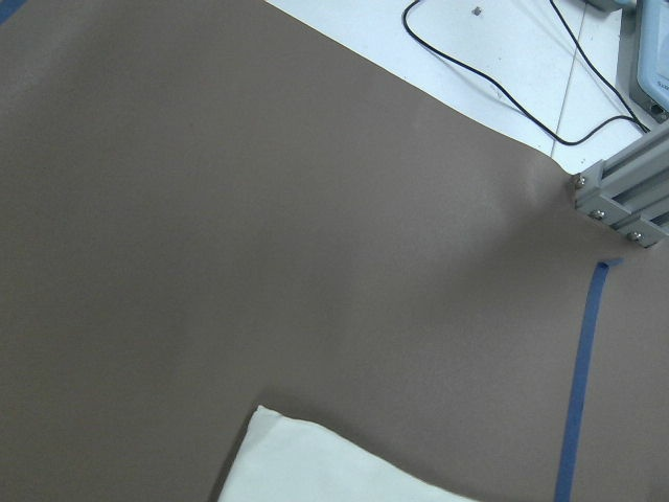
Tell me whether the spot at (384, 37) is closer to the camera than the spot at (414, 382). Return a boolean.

False

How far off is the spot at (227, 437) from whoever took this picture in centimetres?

22.6 cm.

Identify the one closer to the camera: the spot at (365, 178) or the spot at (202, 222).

The spot at (202, 222).

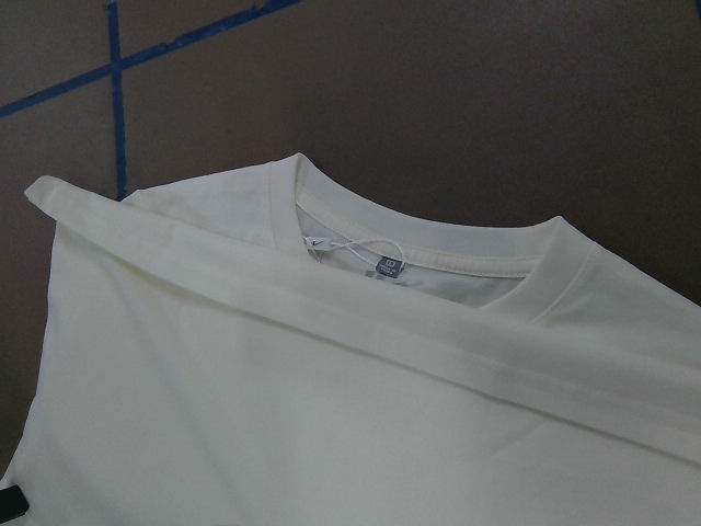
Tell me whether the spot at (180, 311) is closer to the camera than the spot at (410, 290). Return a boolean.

False

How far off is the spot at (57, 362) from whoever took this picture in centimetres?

37.8 cm.

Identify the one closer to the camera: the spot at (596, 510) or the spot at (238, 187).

The spot at (596, 510).

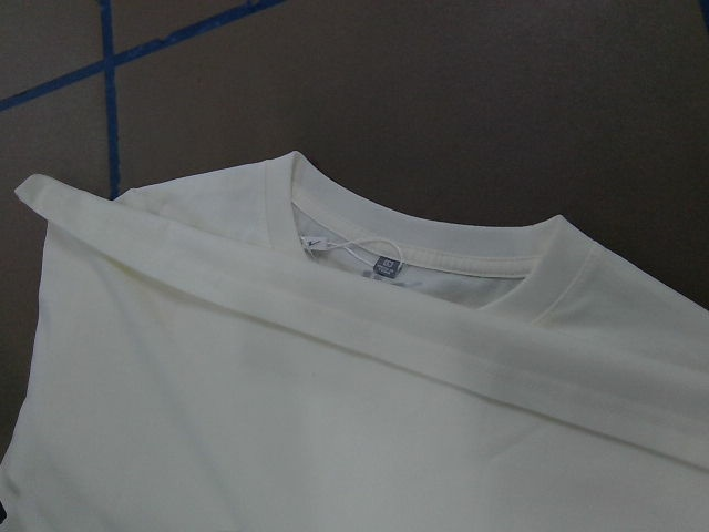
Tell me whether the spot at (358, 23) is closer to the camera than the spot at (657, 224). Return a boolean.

False

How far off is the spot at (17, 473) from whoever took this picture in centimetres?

38.0 cm.

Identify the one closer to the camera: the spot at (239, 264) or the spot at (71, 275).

The spot at (239, 264).

